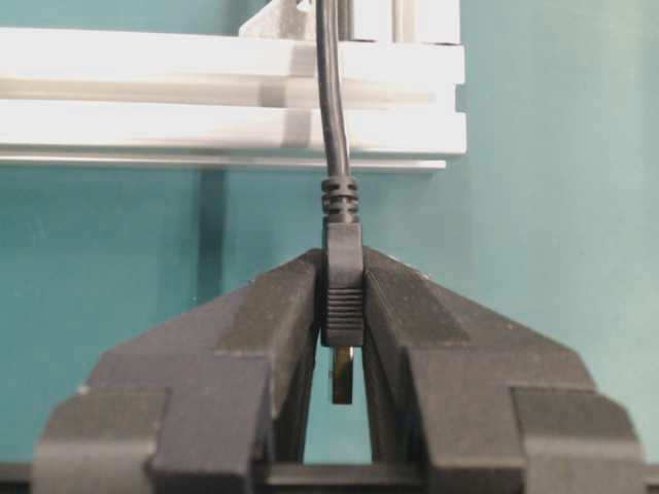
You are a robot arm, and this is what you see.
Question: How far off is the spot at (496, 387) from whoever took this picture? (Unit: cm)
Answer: 7.3 cm

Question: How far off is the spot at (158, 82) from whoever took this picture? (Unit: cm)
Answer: 17.3 cm

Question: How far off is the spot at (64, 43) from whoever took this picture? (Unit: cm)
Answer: 16.9 cm

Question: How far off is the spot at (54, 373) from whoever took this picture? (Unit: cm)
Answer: 18.8 cm

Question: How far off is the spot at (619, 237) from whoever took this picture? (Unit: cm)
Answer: 20.9 cm

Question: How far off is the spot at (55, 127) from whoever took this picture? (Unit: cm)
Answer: 16.6 cm

